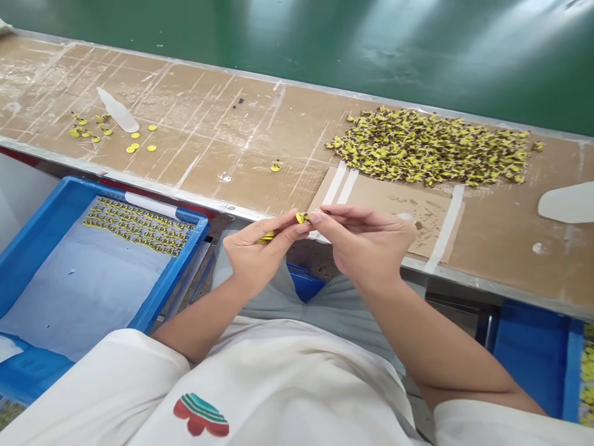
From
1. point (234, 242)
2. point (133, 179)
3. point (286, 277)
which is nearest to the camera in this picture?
point (234, 242)

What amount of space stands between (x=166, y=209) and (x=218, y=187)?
187mm

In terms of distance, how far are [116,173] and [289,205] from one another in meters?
0.36

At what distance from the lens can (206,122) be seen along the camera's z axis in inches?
14.84

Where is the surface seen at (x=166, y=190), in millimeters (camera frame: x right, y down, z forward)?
(-243, -85, 317)

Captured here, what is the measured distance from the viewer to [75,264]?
15.51 inches

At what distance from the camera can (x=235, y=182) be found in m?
0.36

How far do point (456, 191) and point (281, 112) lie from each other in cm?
38.8

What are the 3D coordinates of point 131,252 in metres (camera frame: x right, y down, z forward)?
(-0.472, 0.117, 0.452)

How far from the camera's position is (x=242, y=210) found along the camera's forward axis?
0.35m

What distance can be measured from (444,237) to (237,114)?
497 millimetres

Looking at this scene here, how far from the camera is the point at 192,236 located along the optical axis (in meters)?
0.41

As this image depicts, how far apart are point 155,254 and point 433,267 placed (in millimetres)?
612

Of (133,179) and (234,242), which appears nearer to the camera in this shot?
(234,242)

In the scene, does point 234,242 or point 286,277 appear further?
point 286,277

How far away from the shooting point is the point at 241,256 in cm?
21.3

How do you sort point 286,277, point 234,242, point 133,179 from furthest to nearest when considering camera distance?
point 286,277 → point 133,179 → point 234,242

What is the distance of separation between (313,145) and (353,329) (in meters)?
0.48

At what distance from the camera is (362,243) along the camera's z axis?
0.708 feet

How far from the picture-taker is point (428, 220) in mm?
433

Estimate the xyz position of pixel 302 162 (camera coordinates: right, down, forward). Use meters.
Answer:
(0.007, -0.155, 0.403)

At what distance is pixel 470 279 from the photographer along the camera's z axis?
42.9 centimetres
